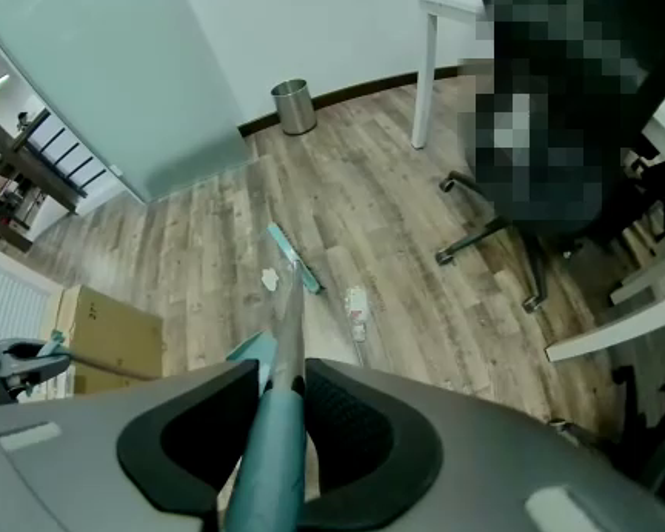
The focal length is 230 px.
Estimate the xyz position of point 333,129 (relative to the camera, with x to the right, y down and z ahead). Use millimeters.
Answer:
(32, -876, 1366)

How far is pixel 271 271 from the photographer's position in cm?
96.8

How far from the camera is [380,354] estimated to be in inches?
31.42

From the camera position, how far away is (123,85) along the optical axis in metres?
0.677

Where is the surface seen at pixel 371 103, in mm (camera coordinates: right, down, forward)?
(324, -1144, 1456)

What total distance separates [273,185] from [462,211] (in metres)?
0.960

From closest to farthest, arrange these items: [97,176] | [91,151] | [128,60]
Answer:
[128,60], [91,151], [97,176]

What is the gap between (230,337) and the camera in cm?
86.3

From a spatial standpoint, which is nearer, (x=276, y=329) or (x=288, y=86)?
(x=276, y=329)

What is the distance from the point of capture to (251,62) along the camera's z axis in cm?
105.4

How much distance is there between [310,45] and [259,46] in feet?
1.052

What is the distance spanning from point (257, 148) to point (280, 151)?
0.645 feet

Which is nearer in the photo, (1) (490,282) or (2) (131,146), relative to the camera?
(1) (490,282)

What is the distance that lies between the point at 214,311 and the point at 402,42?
6.719ft

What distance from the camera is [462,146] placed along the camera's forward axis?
1175 millimetres

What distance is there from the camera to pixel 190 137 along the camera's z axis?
1078 mm

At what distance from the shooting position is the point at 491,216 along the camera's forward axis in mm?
978

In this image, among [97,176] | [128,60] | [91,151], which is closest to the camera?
[128,60]

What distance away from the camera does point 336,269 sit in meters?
0.949

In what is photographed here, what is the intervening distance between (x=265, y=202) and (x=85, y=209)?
2.079 meters

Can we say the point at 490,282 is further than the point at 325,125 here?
No

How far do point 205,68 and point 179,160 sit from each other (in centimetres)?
60.2

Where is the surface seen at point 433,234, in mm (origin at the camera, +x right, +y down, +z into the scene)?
(429, -127, 970)
